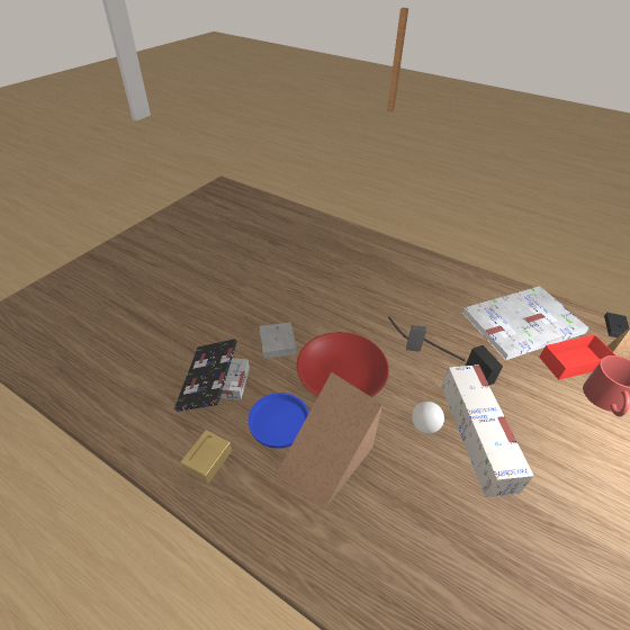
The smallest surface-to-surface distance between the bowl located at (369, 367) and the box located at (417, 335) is 3 inches.
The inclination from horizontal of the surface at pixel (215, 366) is 23°.
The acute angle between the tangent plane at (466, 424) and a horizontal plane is 89°.
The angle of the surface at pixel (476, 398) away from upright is 90°.
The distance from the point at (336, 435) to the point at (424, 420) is 7 inches.
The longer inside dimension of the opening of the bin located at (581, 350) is 5 inches.
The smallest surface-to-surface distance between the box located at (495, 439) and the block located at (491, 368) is 1 inch.
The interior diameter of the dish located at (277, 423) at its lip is 4 inches.
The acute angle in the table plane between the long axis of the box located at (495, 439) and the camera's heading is 8°.
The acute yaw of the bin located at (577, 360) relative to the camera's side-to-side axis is 16°.
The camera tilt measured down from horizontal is 44°.
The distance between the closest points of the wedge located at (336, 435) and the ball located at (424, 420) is 3 inches.
